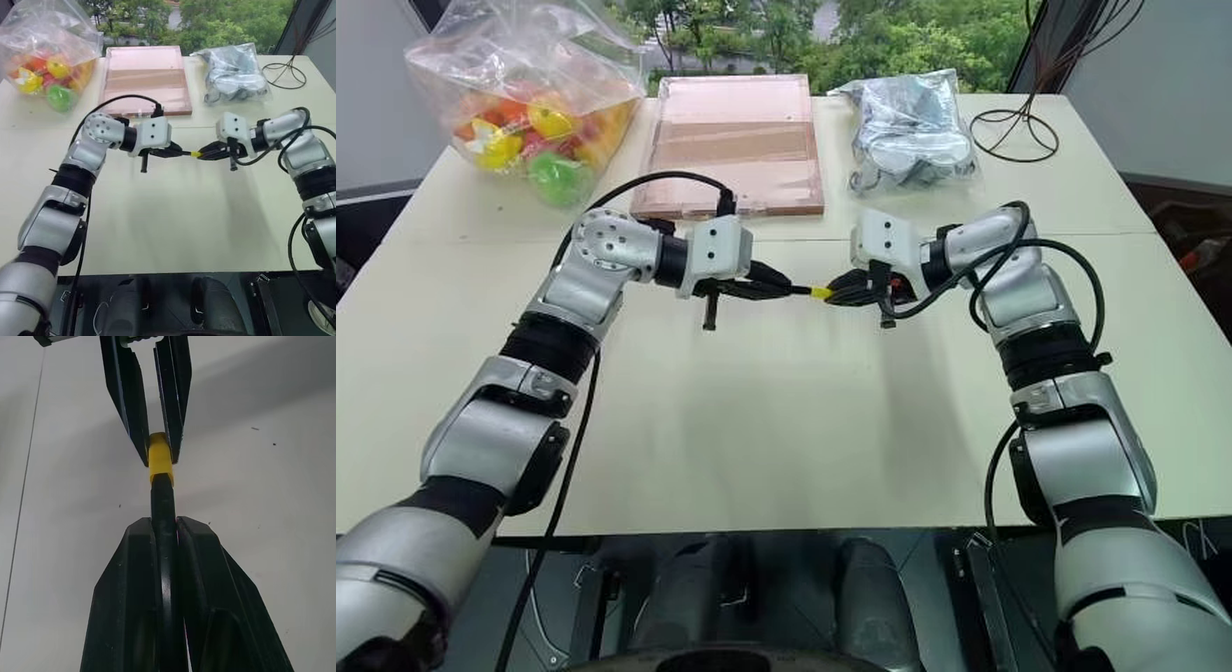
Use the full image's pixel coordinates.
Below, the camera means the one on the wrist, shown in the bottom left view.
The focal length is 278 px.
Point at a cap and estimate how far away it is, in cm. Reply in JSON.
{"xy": [158, 459], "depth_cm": 11.8}
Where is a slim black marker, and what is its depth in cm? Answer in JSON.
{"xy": [161, 501], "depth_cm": 10.0}
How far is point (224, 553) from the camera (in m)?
0.073
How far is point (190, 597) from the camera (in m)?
0.068
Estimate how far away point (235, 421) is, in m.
0.211
